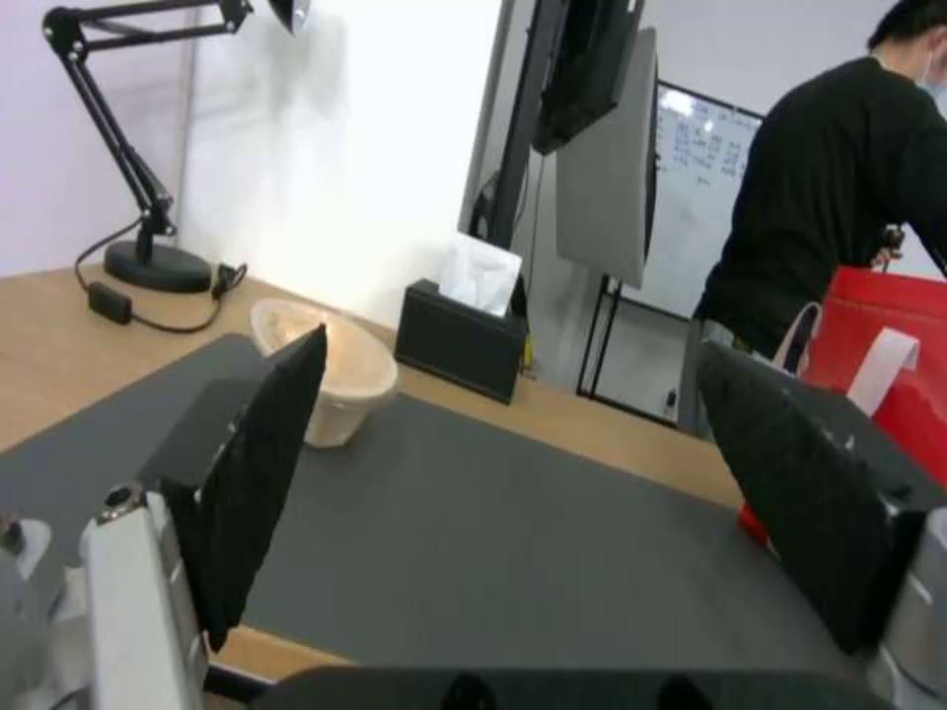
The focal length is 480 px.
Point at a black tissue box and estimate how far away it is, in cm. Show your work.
Location: (452, 341)
Endpoints: (401, 316), (519, 362)
Apparent size = sqrt((519 - 401)**2 + (362 - 316)**2) = 127 px
Physical size ~ 19.2 cm
Depth = focal length * physical size / apparent size = 480 * 19.2 / 127 = 72.6 cm
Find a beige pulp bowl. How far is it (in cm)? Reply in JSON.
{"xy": [350, 402], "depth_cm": 42.9}
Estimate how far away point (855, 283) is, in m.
0.461
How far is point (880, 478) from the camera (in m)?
0.078
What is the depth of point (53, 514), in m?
0.303
